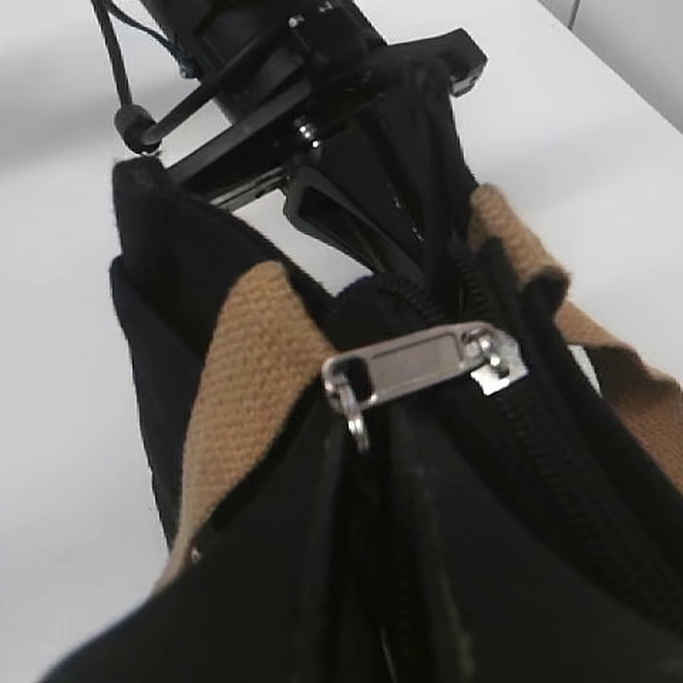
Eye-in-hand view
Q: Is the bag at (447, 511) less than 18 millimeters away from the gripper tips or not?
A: No.
